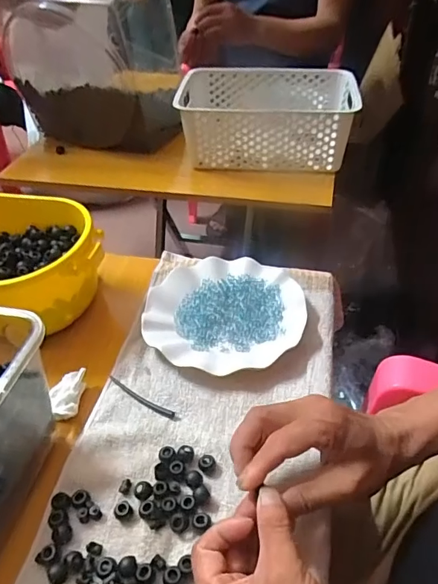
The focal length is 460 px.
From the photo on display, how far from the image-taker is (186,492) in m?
0.389

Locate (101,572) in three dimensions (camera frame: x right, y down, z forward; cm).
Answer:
(-8.8, 21.2, 33.9)

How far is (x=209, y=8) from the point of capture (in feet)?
3.554

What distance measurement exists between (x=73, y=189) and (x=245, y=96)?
38.8 cm

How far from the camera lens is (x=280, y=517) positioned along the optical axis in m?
0.298

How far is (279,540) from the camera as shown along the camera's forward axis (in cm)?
28.2

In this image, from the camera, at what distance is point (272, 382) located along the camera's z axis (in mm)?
478

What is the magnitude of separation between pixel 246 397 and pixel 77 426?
0.171 meters

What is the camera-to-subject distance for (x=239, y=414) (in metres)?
0.445

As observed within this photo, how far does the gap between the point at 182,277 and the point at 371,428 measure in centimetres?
30.8

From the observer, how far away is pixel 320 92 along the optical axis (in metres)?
0.915

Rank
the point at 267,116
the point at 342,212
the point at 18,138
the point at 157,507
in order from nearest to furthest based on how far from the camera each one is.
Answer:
1. the point at 157,507
2. the point at 267,116
3. the point at 342,212
4. the point at 18,138

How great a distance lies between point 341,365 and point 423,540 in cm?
61.4

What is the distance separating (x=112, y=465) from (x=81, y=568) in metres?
0.087

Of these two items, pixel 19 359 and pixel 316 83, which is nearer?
pixel 19 359

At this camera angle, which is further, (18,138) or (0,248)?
(18,138)

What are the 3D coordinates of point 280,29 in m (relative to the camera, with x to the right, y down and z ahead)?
(0.150, -0.622, 1.120)

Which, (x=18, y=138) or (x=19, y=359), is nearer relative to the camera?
(x=19, y=359)

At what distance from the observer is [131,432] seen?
1.422ft

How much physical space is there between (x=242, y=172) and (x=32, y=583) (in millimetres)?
684

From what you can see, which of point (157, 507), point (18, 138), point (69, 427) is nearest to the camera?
point (157, 507)

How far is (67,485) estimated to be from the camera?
1.316ft

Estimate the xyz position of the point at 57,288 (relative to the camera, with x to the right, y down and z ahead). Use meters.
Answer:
(-0.168, -0.003, 0.490)
